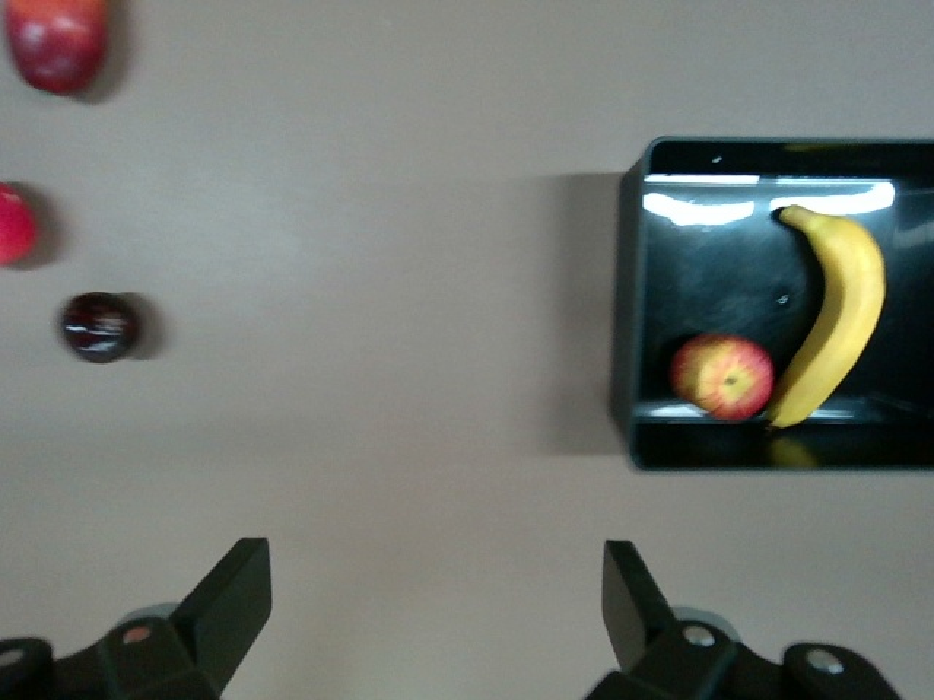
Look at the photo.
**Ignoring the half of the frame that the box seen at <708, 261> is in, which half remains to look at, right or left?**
left

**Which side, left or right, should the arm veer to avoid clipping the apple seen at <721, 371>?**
left

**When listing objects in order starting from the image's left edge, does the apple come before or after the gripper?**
after

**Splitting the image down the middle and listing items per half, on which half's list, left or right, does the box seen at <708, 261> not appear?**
left

